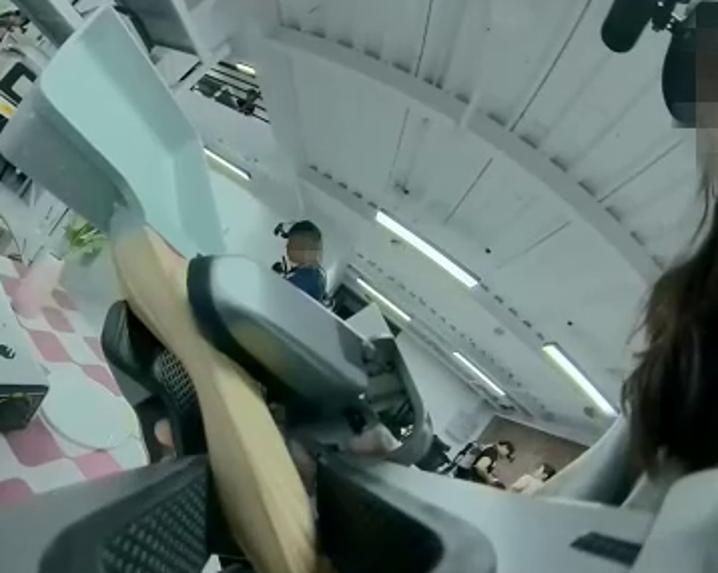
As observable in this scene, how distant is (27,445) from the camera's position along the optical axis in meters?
0.168

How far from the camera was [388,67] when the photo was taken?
6.455 ft

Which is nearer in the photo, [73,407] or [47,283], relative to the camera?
[73,407]

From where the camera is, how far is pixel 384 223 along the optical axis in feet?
10.253

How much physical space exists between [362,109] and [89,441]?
291.2 cm

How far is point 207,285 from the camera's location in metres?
0.071

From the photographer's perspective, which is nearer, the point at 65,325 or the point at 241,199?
the point at 65,325

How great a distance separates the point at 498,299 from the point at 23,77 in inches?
176.88

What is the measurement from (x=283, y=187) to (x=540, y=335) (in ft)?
14.068

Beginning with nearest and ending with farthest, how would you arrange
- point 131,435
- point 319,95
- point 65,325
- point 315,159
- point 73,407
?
point 73,407
point 131,435
point 65,325
point 319,95
point 315,159

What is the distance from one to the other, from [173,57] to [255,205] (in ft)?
11.072

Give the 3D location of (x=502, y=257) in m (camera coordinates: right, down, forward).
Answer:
(1.454, -0.299, 3.126)

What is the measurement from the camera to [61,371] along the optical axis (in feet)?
0.992

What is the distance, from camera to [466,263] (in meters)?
3.627

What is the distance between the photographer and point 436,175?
108.34 inches

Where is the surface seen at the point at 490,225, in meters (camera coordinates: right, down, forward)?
(1.222, -0.562, 2.858)

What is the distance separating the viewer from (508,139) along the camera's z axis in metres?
1.913

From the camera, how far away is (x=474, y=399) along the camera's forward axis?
5.493 metres

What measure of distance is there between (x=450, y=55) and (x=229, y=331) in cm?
225.5

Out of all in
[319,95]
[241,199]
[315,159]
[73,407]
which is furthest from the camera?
[241,199]

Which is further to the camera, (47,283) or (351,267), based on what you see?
(351,267)

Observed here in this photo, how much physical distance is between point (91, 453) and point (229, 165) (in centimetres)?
519.1

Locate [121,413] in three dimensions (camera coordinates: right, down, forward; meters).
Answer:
(-0.355, 0.198, 0.346)
